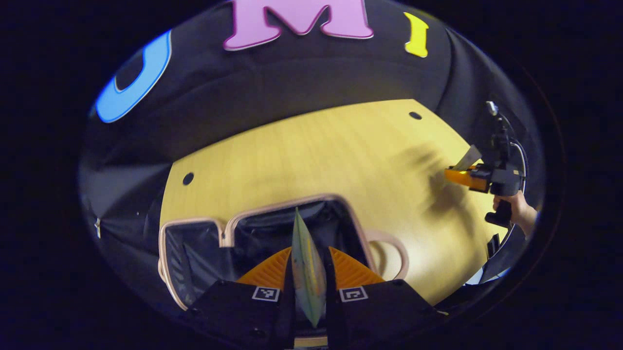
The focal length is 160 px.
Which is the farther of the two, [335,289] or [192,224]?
[192,224]

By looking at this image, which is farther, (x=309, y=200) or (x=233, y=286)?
(x=309, y=200)

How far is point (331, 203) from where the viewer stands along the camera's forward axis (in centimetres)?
23.7

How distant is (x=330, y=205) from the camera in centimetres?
23.7

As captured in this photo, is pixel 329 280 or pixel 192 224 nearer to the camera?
pixel 329 280

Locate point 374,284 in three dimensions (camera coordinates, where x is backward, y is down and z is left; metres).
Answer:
(-0.065, 0.071, -0.037)

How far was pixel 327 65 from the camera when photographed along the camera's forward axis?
280 millimetres

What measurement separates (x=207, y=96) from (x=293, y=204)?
13.18 inches

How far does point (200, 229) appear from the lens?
253 mm

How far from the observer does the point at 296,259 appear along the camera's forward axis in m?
0.106

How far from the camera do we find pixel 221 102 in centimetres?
28.5

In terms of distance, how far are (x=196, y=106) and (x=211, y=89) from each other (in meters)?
0.063

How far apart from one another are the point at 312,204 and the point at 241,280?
17.4 cm

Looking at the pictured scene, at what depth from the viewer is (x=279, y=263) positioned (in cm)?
10.1

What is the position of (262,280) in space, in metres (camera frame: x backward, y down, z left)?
(-0.076, 0.074, 0.031)

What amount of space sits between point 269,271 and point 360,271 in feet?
0.207

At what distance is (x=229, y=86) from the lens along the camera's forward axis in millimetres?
255

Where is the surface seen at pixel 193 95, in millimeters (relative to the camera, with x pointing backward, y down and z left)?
(-225, -213, 264)

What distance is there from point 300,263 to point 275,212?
147 mm

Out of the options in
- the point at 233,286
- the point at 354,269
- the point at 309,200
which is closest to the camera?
the point at 233,286

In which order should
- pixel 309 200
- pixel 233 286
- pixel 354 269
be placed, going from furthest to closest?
1. pixel 309 200
2. pixel 354 269
3. pixel 233 286

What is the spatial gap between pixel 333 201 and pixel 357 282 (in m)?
0.166

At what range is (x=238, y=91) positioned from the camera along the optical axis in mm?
278
